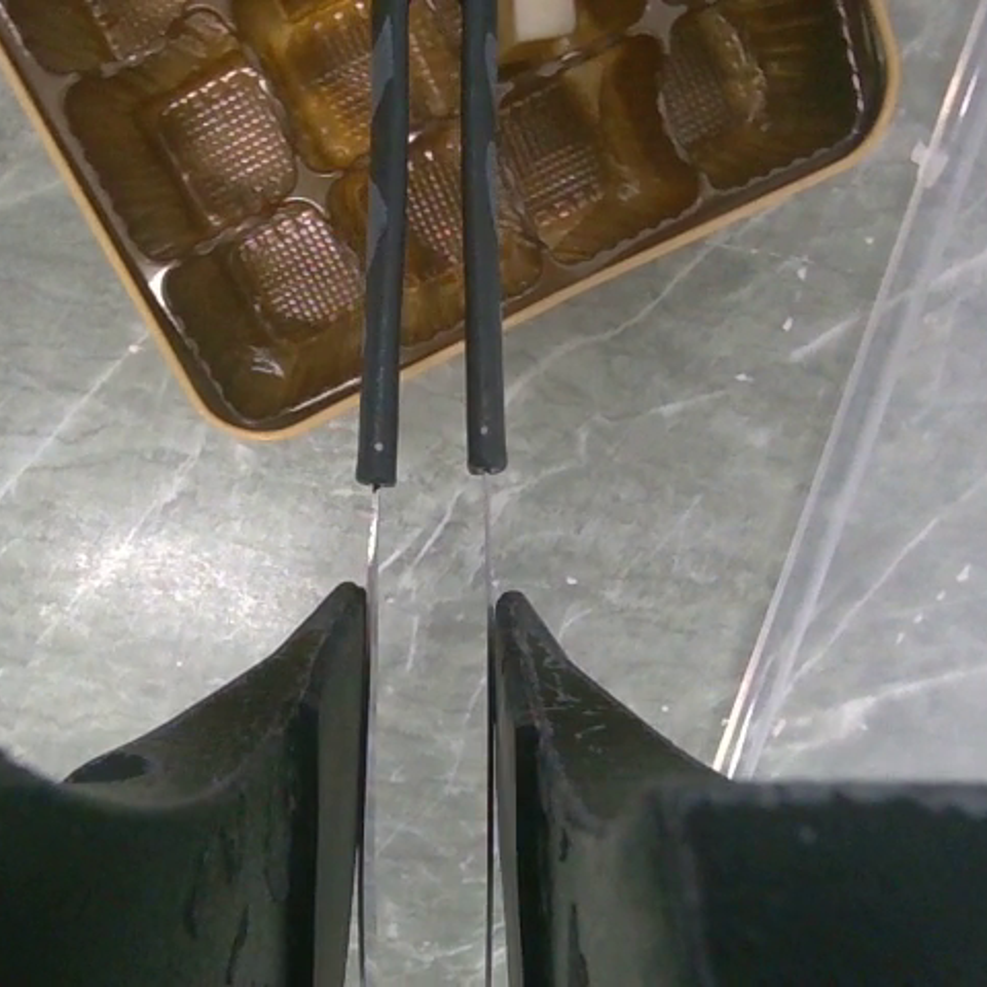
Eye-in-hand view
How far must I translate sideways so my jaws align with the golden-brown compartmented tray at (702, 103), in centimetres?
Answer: right: 6.9
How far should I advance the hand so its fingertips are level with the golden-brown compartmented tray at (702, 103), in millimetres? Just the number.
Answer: 161
